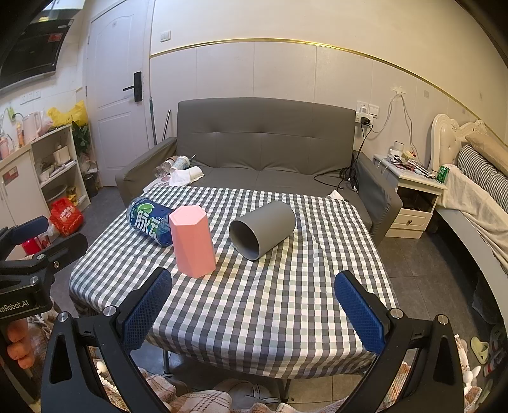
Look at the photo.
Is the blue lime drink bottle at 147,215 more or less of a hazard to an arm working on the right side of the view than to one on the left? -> less
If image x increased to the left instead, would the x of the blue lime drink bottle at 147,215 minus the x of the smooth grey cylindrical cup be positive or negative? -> positive
